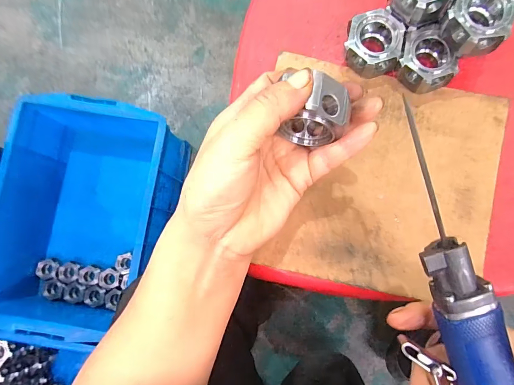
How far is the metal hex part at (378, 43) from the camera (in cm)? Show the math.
Edge pixels: (373, 10), (373, 77)
Physical size ≈ 5.6 cm
Size in pixels = 77 − 10 = 67 px
Focal length ≈ 330 px
Depth = focal length × physical size ÷ size in pixels = 330 × 5.6 ÷ 67 = 27.6 cm
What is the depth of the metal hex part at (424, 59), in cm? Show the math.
Edge pixels: (427, 25), (427, 92)
Physical size ≈ 5.4 cm
Size in pixels = 92 − 25 = 67 px
Depth = focal length × physical size ÷ size in pixels = 330 × 5.4 ÷ 67 = 26.6 cm
